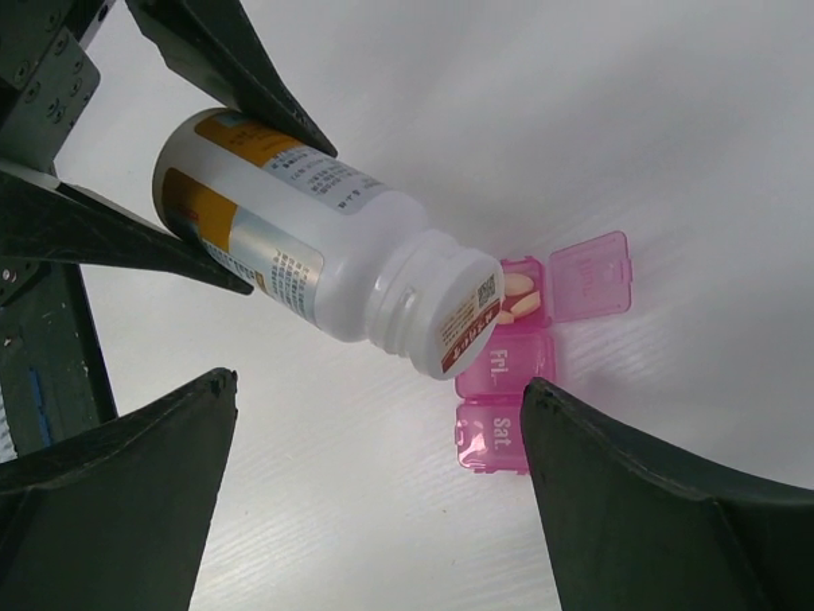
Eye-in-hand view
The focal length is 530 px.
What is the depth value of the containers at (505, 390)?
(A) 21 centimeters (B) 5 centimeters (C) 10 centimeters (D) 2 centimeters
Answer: A
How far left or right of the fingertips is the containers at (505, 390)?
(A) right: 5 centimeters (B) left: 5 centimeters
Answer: A
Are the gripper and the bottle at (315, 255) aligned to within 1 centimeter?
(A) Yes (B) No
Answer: B
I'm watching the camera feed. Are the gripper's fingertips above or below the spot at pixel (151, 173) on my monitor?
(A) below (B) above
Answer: A
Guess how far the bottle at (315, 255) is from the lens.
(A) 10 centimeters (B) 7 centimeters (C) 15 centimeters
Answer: C
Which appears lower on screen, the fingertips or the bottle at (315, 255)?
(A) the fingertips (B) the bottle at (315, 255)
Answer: A
